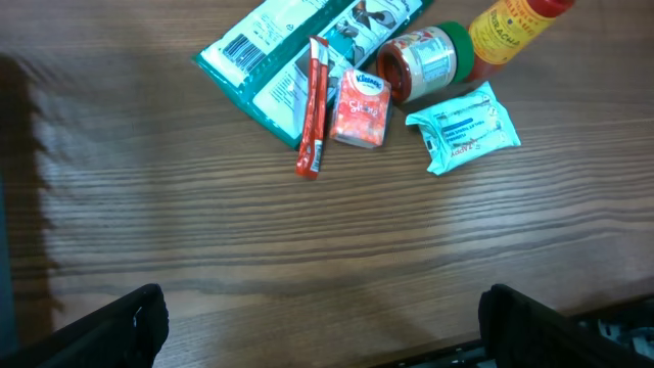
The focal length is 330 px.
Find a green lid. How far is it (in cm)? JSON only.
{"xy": [453, 29], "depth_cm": 34.2}
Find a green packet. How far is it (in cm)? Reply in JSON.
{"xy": [255, 61], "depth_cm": 34.5}
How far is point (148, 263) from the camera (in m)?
0.314
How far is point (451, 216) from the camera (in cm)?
37.9
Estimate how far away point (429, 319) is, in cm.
35.7
